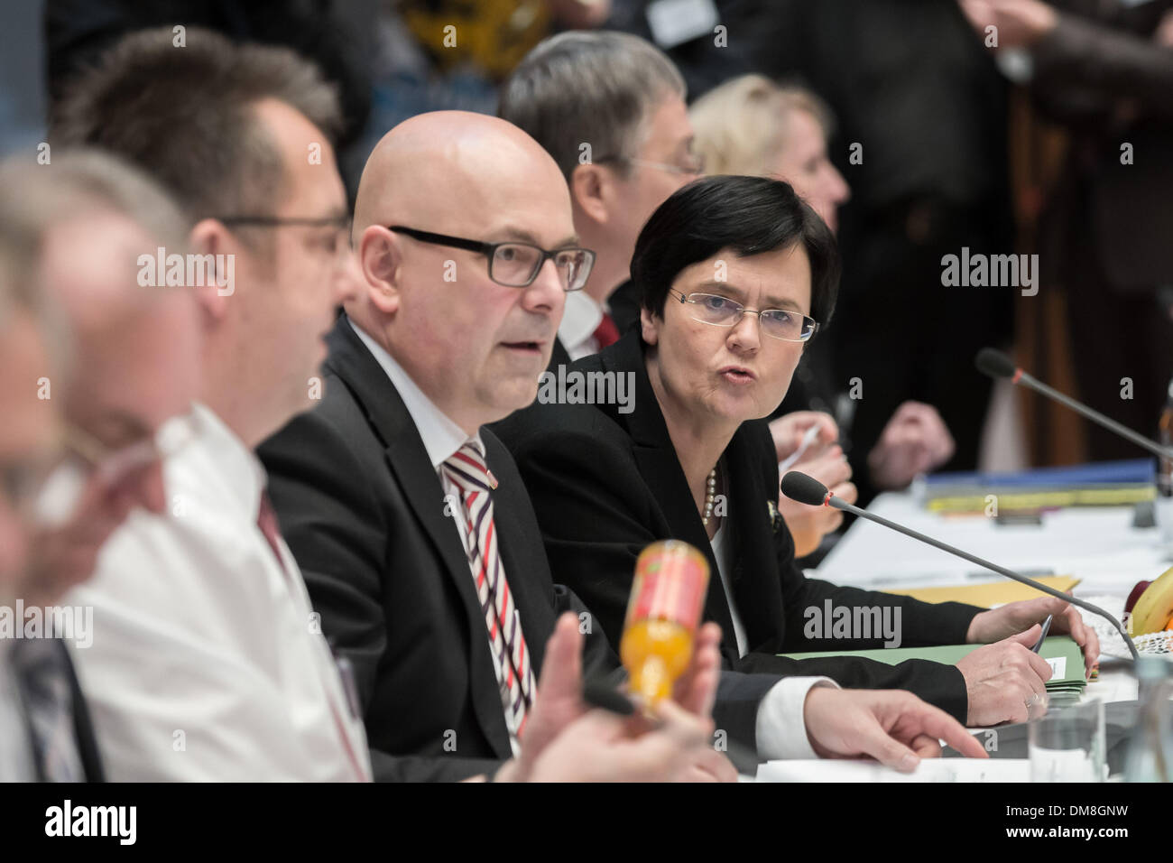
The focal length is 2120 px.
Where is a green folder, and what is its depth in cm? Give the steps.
Location: (953, 654)
Edge pixels: (779, 654), (1082, 666)
Span in the image = sqrt((1082 - 779)^2 + (666 - 654)^2) = 303 px
Real span: about 33.0 cm
Depth = focal length * real span / span in the image = 2120 * 33.0 / 303 = 230.9 cm
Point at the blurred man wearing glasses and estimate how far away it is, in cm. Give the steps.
Location: (215, 533)
Edge pixels: (221, 780), (226, 40)
Span in the image = sqrt((226 - 221)^2 + (780 - 40)^2) = 740 px
Real span: about 63.8 cm
Depth = focal length * real span / span in the image = 2120 * 63.8 / 740 = 182.8 cm
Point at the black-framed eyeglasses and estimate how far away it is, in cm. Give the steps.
Location: (516, 257)
Edge pixels: (387, 229), (589, 273)
Span in the image = sqrt((589 - 387)^2 + (273 - 229)^2) = 207 px
Real span: about 21.0 cm
Depth = focal length * real span / span in the image = 2120 * 21.0 / 207 = 215.1 cm
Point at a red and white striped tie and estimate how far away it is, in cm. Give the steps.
Location: (494, 586)
Edge pixels: (464, 445), (520, 737)
Span in the image = sqrt((520 - 464)^2 + (737 - 445)^2) = 297 px
Real span: about 29.7 cm
Depth = focal length * real span / span in the image = 2120 * 29.7 / 297 = 212.0 cm
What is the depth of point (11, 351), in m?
1.43
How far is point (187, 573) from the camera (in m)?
1.69
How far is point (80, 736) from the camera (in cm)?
159.7
